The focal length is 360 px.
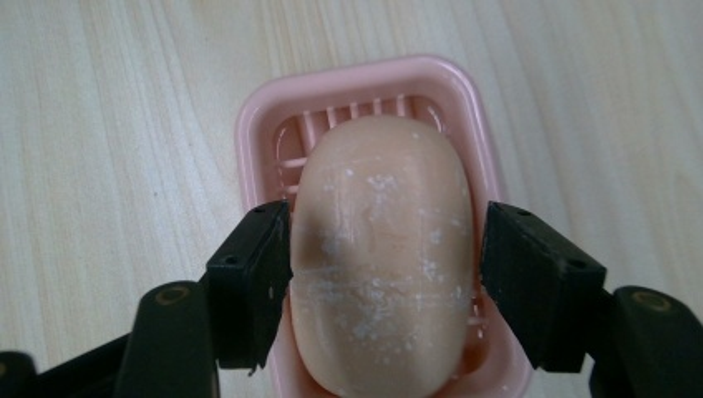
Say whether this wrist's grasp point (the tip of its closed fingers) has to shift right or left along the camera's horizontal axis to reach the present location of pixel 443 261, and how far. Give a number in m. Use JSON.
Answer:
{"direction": "right", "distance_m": 0.019}

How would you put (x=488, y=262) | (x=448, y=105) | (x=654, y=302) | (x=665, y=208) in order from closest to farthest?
(x=654, y=302), (x=488, y=262), (x=448, y=105), (x=665, y=208)

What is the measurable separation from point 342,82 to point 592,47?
4.65 inches

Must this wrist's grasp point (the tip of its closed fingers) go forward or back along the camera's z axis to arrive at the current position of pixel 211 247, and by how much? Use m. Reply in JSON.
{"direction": "forward", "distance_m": 0.039}

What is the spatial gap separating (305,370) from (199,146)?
101 mm

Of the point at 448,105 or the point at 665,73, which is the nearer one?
the point at 448,105

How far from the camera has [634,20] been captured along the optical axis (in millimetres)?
159

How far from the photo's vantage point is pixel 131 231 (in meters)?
0.15

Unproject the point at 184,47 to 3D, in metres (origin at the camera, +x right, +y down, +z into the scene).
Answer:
(-0.074, -0.068, 0.160)

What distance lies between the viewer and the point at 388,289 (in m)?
0.10

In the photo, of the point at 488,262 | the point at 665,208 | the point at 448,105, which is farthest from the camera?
the point at 665,208

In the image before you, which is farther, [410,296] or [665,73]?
[665,73]

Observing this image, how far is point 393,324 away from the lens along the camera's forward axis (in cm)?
10.5

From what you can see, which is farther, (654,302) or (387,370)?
(387,370)

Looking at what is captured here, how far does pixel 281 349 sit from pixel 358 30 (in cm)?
13.3

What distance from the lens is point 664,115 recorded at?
15.5cm

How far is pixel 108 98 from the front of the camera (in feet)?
0.52

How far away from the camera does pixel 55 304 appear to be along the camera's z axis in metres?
0.15

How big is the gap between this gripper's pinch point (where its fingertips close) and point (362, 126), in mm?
30

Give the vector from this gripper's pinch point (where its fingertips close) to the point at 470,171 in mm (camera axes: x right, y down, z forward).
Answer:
(32, -16, 12)

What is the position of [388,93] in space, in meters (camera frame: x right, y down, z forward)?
(0.013, -0.037, 0.126)

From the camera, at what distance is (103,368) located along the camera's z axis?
6.0 cm

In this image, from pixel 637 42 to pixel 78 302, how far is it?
266 mm

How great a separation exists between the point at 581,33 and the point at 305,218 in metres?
0.15

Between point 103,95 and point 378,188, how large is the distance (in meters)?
0.14

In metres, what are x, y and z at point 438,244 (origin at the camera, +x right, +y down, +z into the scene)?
(0.026, 0.014, 0.107)

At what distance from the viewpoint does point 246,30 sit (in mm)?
160
